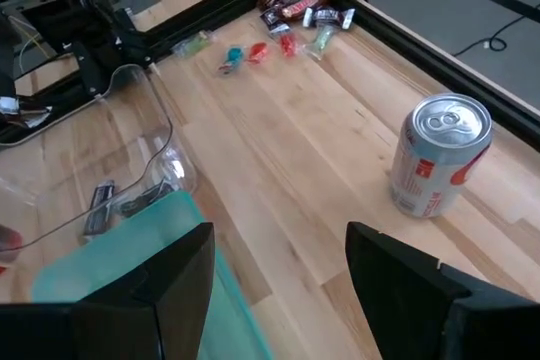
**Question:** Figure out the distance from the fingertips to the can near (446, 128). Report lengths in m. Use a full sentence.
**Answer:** The straight-line distance between the gripper tips and the can near (446, 128) is 0.203 m.

